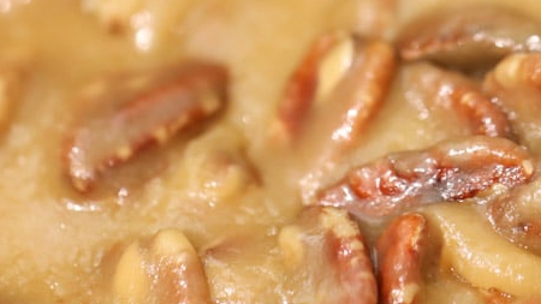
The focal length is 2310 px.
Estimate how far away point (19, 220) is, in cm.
33.5
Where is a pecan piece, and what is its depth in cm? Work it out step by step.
Position in the image: (429, 176)
Opposite edges: (314, 198), (528, 155)
Apparent size = √((528 − 314)² + (198 − 155)²) = 218 px
True size ≈ 3.0 cm
Depth = focal length × true size ÷ apparent size = 2310 × 3.0 ÷ 218 = 31.8 cm
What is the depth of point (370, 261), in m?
0.31
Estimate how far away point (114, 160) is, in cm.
33.4
